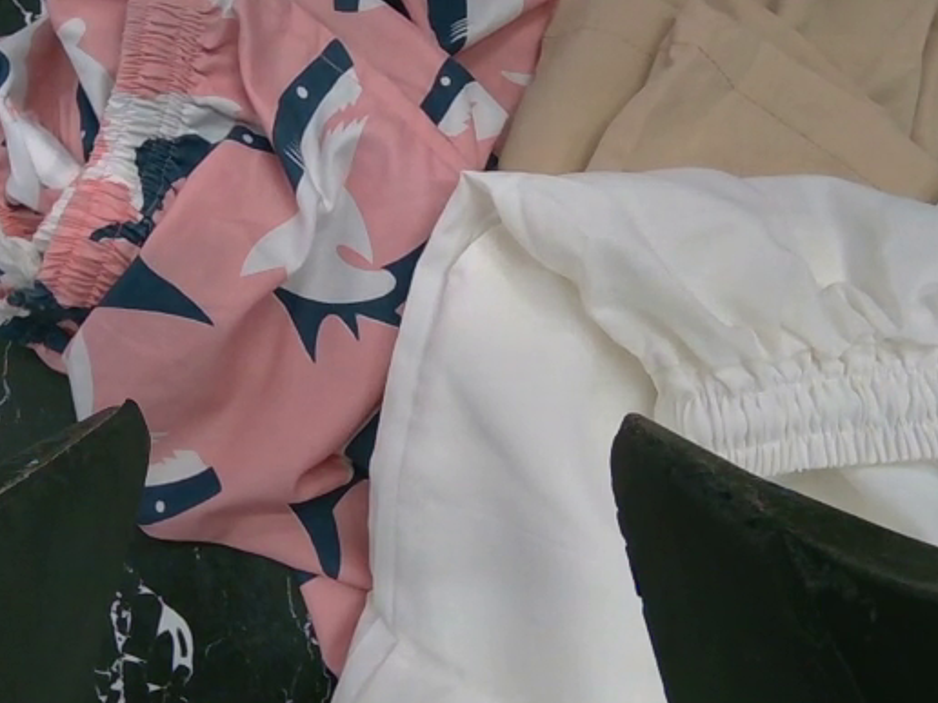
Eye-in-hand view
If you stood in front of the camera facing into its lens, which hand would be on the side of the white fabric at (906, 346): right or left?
left
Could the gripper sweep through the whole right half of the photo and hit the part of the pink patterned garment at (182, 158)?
no
